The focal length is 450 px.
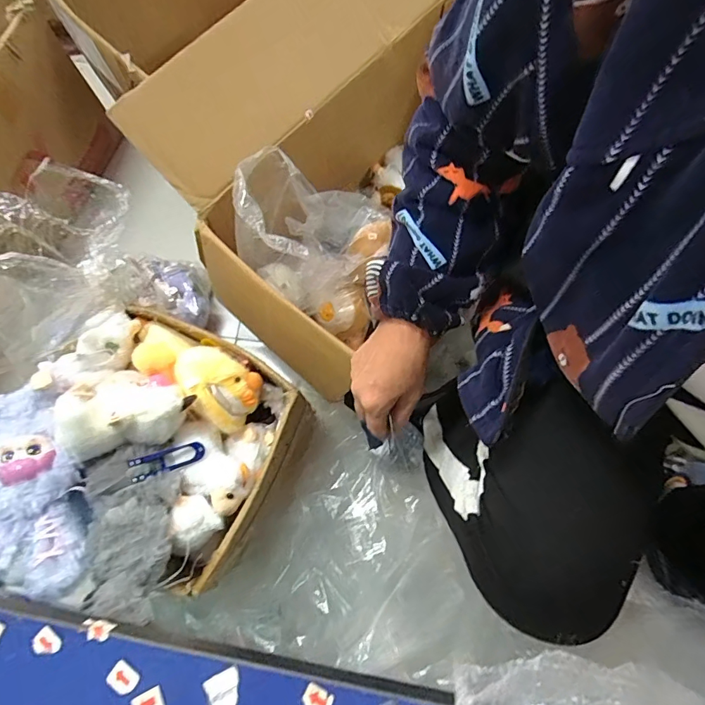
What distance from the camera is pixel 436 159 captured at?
0.358 m

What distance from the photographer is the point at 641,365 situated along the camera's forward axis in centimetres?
22.6

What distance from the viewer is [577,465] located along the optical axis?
1.172 ft

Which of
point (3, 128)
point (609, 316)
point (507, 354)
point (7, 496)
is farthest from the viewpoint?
point (3, 128)

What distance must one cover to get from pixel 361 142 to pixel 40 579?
28.16 inches

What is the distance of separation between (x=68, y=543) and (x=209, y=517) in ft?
0.448

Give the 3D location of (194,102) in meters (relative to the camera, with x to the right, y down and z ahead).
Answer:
(-0.188, -0.297, 0.530)

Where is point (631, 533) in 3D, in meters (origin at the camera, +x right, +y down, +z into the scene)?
(0.208, 0.135, 0.341)

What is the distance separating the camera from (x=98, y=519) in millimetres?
471

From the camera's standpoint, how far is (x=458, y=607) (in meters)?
0.484

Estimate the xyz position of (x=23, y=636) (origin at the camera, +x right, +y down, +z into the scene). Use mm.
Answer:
(-150, 130, 206)

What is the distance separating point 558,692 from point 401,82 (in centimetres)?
77.4

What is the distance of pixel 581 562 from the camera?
34.4cm

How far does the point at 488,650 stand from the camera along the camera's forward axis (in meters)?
0.480

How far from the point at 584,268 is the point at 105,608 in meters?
0.465

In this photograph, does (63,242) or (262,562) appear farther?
(262,562)

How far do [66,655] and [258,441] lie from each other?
1.220ft

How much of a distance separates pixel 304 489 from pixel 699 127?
56.5 centimetres

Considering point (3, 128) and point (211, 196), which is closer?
point (211, 196)

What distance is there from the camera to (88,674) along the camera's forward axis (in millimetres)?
202

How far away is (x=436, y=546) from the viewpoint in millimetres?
531

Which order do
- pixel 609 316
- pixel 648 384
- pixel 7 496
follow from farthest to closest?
pixel 7 496, pixel 609 316, pixel 648 384

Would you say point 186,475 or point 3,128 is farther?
point 3,128
